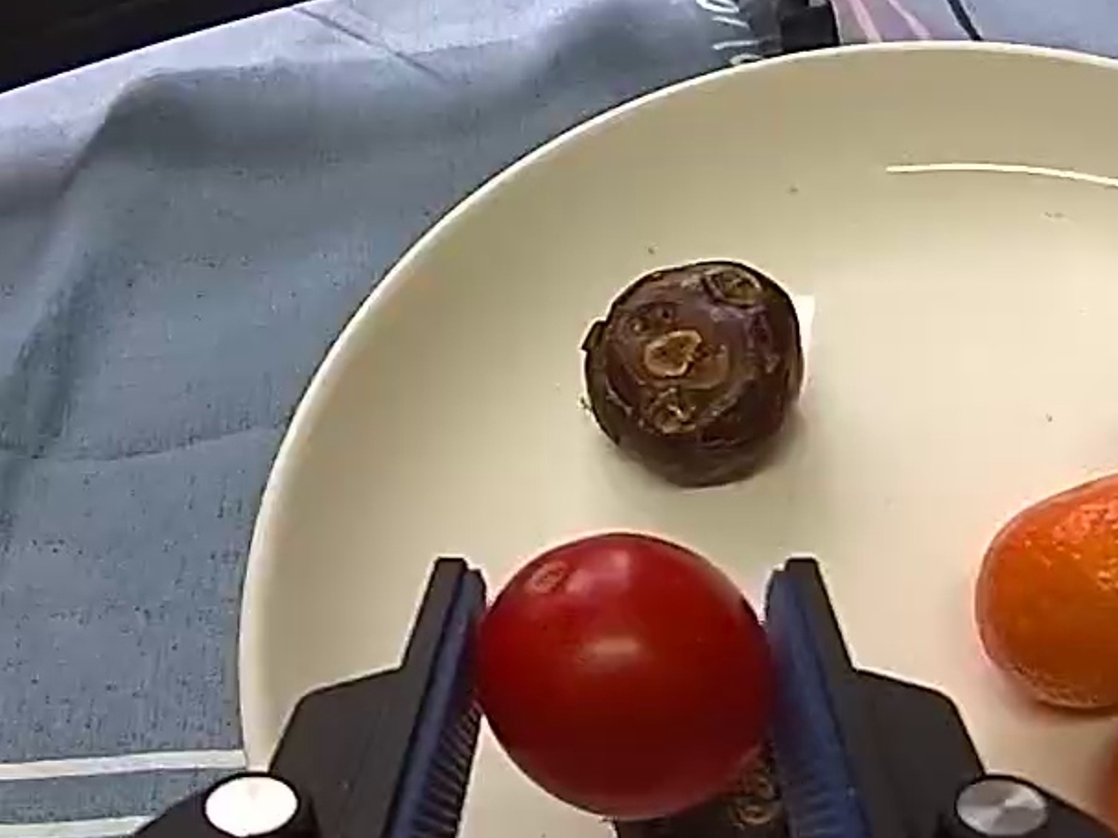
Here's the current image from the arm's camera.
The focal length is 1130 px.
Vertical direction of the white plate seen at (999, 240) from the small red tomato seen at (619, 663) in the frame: up
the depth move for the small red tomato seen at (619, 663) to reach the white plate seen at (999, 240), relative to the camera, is farther
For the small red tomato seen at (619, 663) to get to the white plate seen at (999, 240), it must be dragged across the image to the right.
